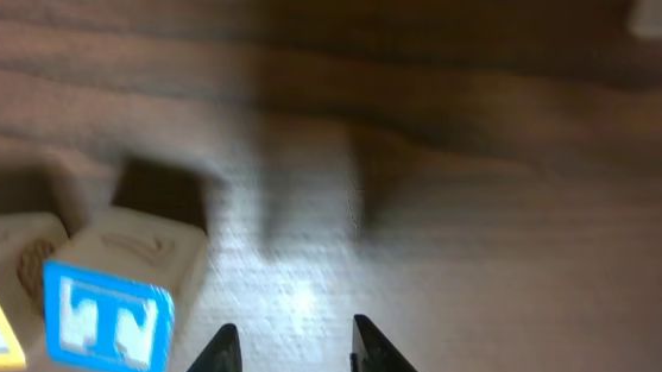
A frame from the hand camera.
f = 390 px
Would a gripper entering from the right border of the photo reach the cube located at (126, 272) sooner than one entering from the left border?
no
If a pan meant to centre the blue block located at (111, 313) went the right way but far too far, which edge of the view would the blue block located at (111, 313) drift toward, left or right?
right
